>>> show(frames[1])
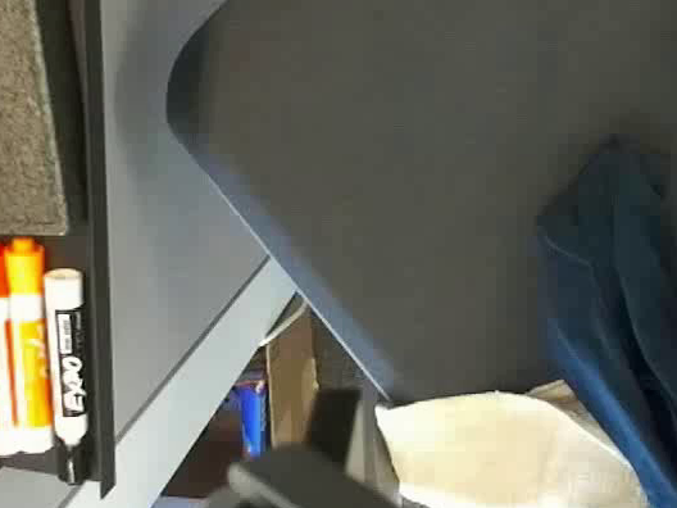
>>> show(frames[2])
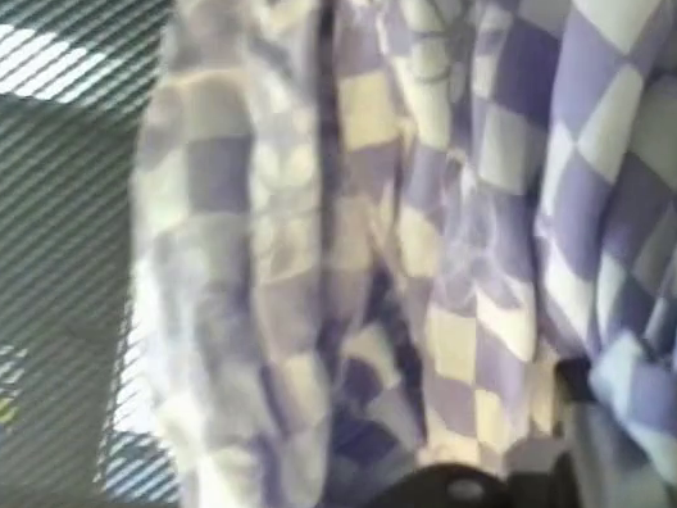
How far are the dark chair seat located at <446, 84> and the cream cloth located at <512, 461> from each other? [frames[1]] approx. 262 mm
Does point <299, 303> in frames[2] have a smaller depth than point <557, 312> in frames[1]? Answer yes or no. yes
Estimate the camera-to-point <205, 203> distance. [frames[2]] approx. 205 mm
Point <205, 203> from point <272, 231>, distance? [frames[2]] approx. 15 mm
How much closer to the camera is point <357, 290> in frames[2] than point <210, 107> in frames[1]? 416 mm
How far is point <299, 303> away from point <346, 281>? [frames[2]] approx. 14 mm
